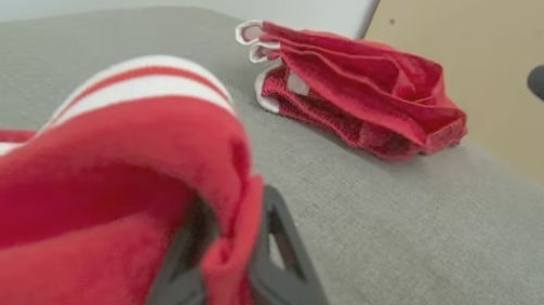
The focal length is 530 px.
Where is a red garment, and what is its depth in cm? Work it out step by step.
Pixel: (348, 85)
Endpoints: (333, 133), (365, 40)
Size in the image = sqrt((365 - 333)^2 + (133 - 40)^2) = 98 px
Real size ≈ 6.1 cm
Depth = focal length * real size / size in the image = 530 * 6.1 / 98 = 33.0 cm
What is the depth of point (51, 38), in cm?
36.1
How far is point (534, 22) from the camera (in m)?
1.063
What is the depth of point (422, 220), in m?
0.294
